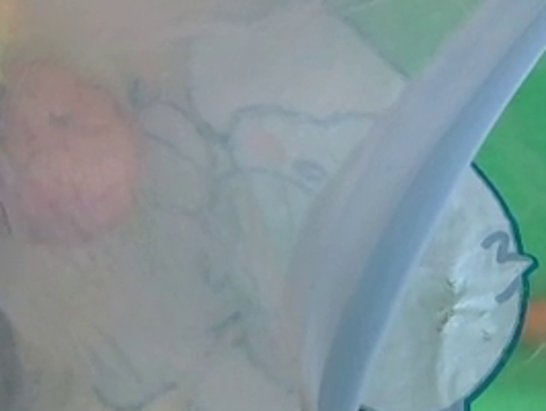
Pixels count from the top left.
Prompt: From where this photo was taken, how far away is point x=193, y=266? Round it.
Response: 37 centimeters.

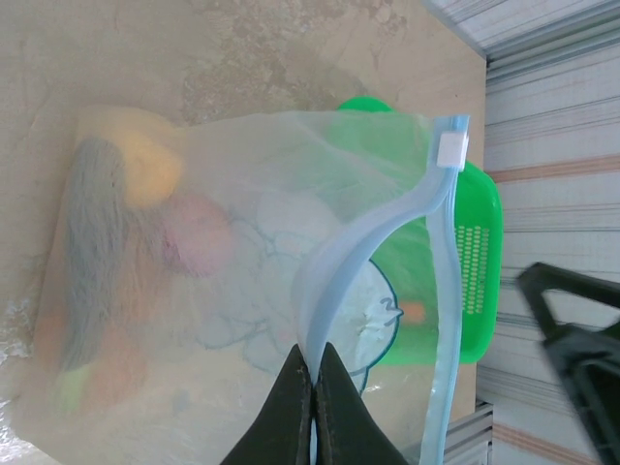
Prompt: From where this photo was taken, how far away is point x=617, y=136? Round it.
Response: 66 centimeters.

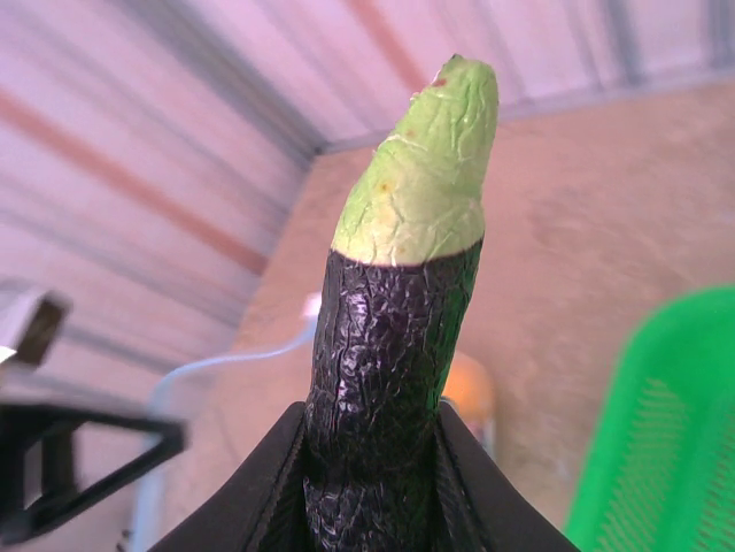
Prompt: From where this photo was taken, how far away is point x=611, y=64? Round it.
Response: 52 centimeters.

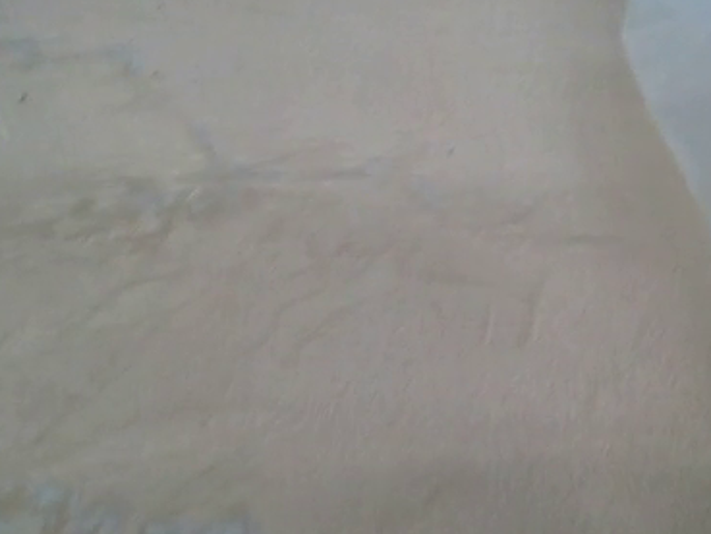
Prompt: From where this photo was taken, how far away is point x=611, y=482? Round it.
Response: 14 centimeters.

